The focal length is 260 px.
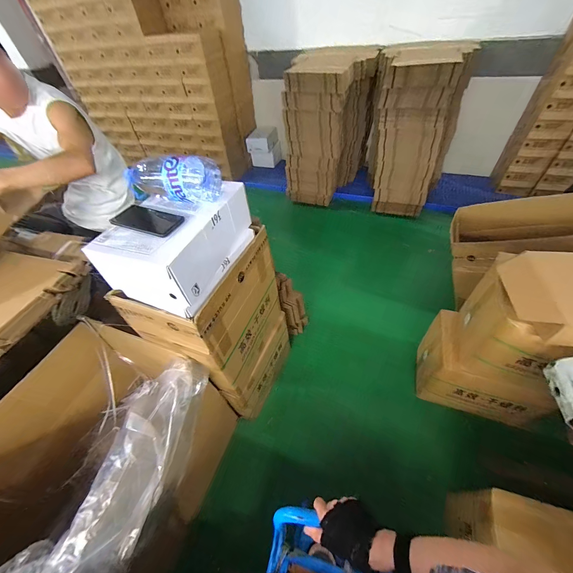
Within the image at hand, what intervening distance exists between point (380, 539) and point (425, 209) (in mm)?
2461

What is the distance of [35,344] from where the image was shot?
3.261ft

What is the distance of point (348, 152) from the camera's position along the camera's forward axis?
7.096 feet

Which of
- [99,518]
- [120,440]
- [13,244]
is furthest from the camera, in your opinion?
[13,244]

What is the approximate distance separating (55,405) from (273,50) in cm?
283.4

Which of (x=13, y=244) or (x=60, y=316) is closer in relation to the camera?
(x=13, y=244)

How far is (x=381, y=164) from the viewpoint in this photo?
6.027ft

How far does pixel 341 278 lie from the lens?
100.35 inches

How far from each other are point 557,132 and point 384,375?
2071 millimetres

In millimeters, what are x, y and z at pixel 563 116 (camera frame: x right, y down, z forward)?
(1753, -1074, 1628)

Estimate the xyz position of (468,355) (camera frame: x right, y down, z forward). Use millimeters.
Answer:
(646, 246, 897)

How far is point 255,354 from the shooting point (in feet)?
3.16

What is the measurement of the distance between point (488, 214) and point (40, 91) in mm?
1889

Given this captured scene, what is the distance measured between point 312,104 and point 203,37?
45.04 inches

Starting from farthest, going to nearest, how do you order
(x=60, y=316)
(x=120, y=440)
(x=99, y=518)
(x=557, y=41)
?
(x=557, y=41)
(x=60, y=316)
(x=120, y=440)
(x=99, y=518)

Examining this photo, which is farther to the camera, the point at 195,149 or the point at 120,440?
the point at 195,149

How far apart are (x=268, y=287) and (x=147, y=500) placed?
65.3 cm

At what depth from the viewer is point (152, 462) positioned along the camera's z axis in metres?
0.61

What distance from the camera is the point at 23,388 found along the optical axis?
2.439 ft

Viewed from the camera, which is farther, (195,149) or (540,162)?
(195,149)

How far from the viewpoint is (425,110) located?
1.53m

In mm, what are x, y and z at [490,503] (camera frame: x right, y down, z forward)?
(563, 597, 684)

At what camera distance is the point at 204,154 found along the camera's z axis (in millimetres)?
2346
